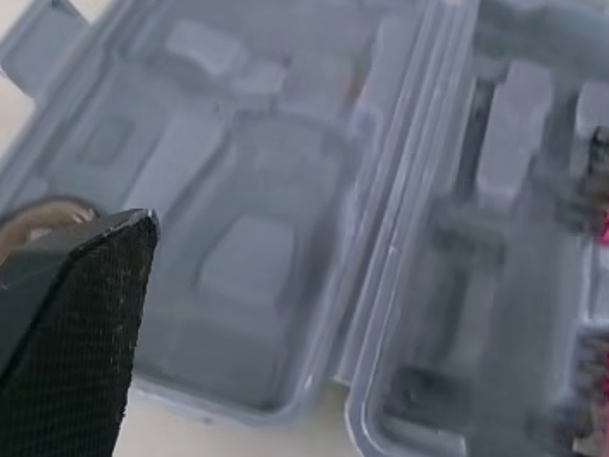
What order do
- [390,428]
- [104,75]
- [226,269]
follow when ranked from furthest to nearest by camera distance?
[104,75] > [226,269] > [390,428]

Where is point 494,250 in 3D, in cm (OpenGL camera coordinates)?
(6.3, -0.7, -22.2)

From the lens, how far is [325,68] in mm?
261

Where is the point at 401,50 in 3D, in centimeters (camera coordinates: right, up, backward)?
(3.8, 7.0, -25.9)

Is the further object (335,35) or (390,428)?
(335,35)

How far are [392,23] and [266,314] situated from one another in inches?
5.15

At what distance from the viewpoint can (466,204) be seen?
229 millimetres

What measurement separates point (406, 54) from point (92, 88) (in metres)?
0.119

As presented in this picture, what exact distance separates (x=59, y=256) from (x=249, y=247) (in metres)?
0.146

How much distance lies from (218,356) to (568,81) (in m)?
0.171

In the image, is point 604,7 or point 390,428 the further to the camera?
point 604,7

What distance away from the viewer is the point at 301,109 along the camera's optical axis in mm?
251

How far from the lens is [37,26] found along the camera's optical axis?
234 millimetres

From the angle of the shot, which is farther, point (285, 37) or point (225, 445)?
point (285, 37)

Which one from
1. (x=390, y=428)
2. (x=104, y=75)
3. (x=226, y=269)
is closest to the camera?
(x=390, y=428)

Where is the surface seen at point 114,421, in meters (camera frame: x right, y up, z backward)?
(-0.023, -0.024, -0.086)

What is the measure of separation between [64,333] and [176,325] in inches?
5.44

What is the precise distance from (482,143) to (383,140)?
0.036 metres

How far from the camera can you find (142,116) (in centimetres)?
24.6

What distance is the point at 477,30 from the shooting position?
0.857ft

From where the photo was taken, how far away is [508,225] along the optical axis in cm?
22.7

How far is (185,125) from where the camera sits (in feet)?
0.779

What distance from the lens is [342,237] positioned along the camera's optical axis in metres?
0.223
